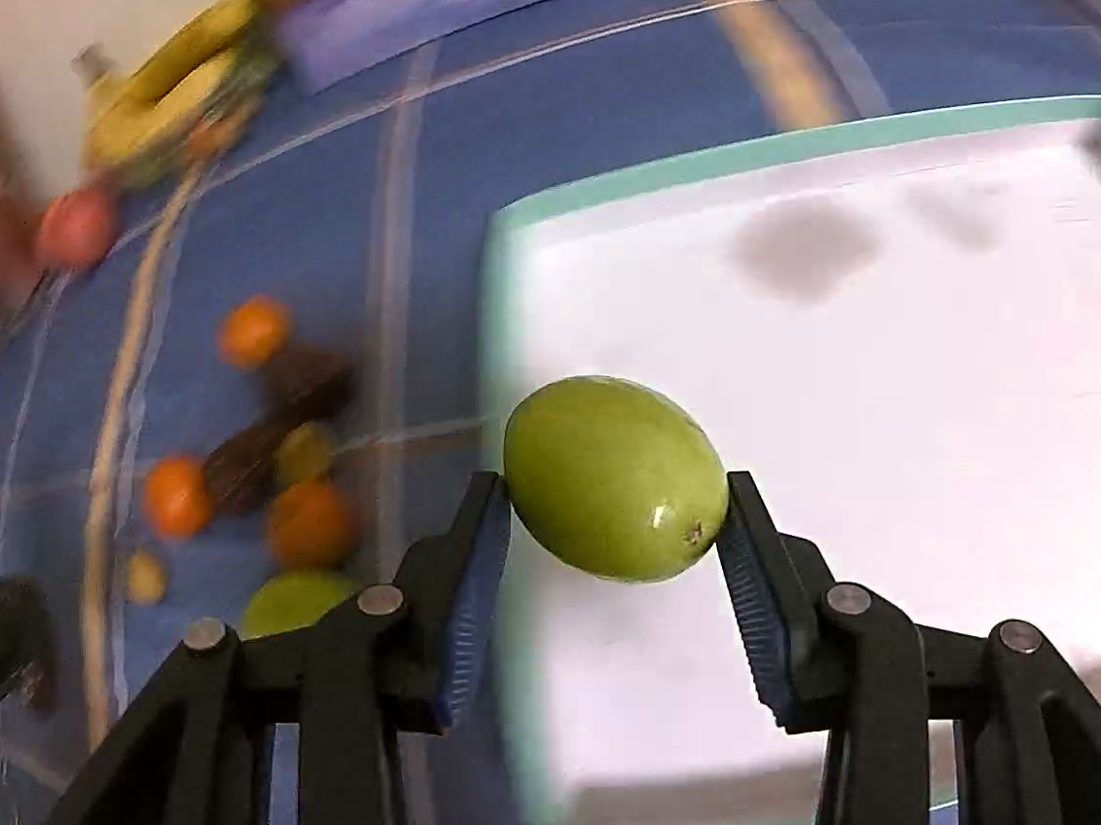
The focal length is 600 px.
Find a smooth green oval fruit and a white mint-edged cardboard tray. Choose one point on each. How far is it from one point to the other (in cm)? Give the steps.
Smooth green oval fruit: pixel (617, 480), depth ≈ 9.6 cm
White mint-edged cardboard tray: pixel (979, 361), depth ≈ 18.3 cm
Offset in the image plane ≈ 13.2 cm
Depth offset = 18.3 − 9.6 = 8.7 cm
Total distance = √(offset in the image plane² + depth offset²) = √(13.2² + 8.7²) = 15.8 cm
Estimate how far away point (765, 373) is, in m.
0.203
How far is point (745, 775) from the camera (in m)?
0.141
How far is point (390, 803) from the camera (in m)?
0.043
